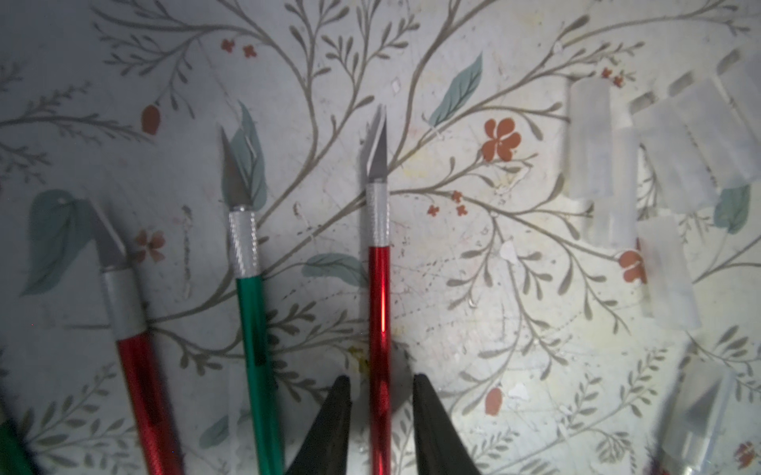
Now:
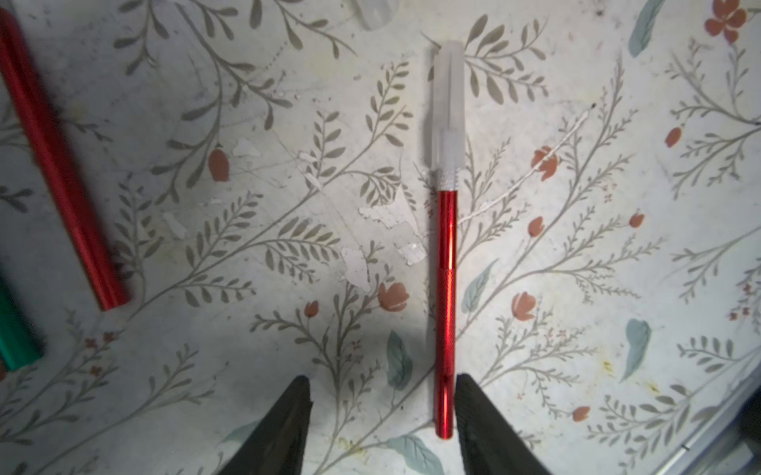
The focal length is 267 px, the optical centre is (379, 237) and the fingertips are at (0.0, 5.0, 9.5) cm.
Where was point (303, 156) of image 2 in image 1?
[561, 408]
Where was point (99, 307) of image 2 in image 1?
out of view
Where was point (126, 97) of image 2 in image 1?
[440, 327]
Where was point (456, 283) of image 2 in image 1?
out of view
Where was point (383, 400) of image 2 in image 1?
out of view
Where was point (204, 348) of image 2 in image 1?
out of view
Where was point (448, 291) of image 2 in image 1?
out of view
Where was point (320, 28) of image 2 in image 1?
[610, 307]
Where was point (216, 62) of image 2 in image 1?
[521, 315]
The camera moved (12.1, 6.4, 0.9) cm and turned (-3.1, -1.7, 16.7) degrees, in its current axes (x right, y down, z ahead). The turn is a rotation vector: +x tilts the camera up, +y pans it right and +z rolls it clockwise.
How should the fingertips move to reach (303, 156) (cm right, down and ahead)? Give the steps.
Match in image 1: (561, 408)
Lens distortion: small
With the camera's turn undone = (561, 408) rotated by (3.1, 1.7, -16.7) degrees = (607, 333)
Parallax in x = 607 - 303 = 304 px
Pixels from centre = 607 - 379 = 228 px
Depth = (focal length × move right - pixels from centre × move ahead) / parallax = (267 × 12.1 - 228 × 0.9) / 304 = (3230.7 - 205.2) / 304 = 3025.5 / 304 = 10.0 cm
Right of the camera ≈ -2.9 cm
Down from the camera ≈ -2.8 cm
Offset = (right, down, depth) - fingertips = (-2.9, -2.8, 10.0) - (0.0, 5.0, 9.5) = (-2.9, -7.8, 0.5) cm
If I closed now, would that point be between the fingertips? no
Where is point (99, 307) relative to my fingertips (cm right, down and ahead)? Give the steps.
Match in image 1: out of view, so can't triangulate
Estimated depth ≈ 9.7 cm
Right of the camera = (x - centre x) × depth / focal length = (99 - 379) × 9.7 / 267 = -10.2 cm
Down from the camera = (y - centre y) × depth / focal length = (307 - 237) × 9.7 / 267 = 2.5 cm
Offset = (right, down, depth) - fingertips = (-10.2, 2.5, 9.7) - (0.0, 5.0, 9.5) = (-10.2, -2.5, 0.2) cm
If I closed now, would that point be between the fingertips? no
